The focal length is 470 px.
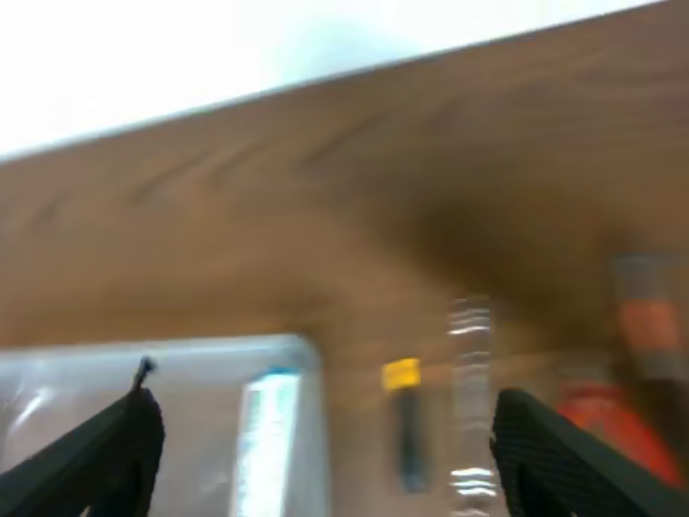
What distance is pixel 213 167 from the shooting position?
499mm

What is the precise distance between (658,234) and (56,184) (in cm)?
61.6

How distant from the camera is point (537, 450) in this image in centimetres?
7.8

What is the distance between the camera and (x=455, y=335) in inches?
15.81

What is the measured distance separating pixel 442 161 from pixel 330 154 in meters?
0.114

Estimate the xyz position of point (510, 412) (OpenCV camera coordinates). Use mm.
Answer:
(31, 29, 89)

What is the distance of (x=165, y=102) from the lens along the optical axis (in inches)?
19.84

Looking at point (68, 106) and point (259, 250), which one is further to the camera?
point (68, 106)

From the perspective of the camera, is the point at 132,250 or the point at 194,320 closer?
the point at 194,320

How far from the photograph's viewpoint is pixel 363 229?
44.9 centimetres

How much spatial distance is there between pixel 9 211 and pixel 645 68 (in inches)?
27.63

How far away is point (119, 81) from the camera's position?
0.467 meters

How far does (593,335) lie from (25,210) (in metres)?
0.593

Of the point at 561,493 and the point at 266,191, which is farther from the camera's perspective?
the point at 266,191

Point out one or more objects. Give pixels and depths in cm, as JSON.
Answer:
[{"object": "box", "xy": [264, 432], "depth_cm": 30.0}, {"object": "container", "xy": [43, 418], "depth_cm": 41.7}, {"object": "small black-and-yellow screwdriver", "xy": [404, 422], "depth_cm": 38.1}]

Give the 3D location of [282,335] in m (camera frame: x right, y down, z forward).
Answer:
(-0.057, 0.069, 0.420)

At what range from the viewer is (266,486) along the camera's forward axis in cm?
28.9

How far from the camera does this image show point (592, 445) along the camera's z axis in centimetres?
7.0
